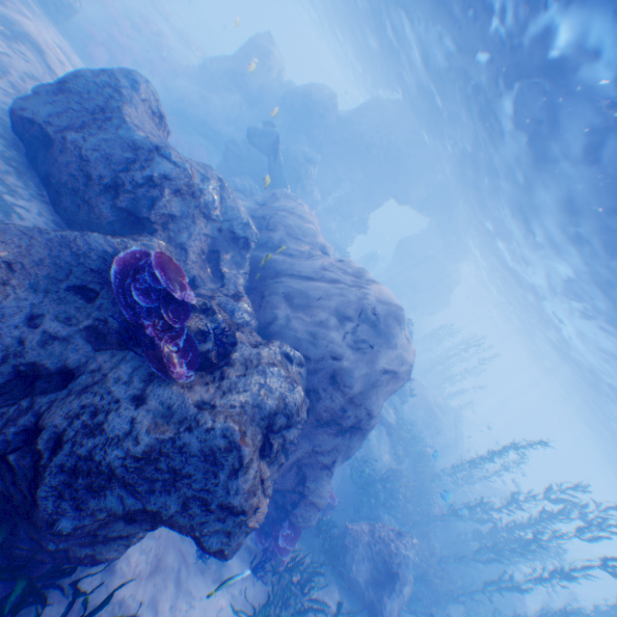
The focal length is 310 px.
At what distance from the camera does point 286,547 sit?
799 centimetres

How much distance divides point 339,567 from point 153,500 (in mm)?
8424

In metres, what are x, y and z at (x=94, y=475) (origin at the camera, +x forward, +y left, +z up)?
(3.44, 2.38, -1.87)

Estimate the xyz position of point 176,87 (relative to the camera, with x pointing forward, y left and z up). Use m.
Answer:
(23.05, 9.83, 16.53)

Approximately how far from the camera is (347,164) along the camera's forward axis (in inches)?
1080

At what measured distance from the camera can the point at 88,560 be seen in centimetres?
378

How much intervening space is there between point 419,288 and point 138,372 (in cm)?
3927

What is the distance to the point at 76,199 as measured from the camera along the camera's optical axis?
20.5ft

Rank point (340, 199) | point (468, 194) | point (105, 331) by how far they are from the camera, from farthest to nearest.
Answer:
point (340, 199), point (468, 194), point (105, 331)

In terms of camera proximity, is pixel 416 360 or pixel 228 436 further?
pixel 416 360

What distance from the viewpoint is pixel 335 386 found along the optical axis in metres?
7.11

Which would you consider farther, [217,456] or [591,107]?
[591,107]

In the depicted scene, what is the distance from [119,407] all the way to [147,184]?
4.67m

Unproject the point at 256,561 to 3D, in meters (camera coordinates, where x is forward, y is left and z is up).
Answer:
(7.88, 1.32, -6.47)

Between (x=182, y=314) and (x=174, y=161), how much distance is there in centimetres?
404

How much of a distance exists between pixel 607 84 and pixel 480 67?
617 centimetres

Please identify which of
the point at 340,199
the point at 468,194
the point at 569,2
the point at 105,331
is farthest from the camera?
the point at 340,199

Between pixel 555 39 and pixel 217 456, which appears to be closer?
pixel 217 456

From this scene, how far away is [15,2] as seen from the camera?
1081 centimetres

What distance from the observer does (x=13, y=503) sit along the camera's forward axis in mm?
3486

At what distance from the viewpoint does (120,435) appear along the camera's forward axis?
365 centimetres

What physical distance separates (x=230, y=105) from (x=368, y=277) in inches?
824

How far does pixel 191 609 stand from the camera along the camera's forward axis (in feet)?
20.1
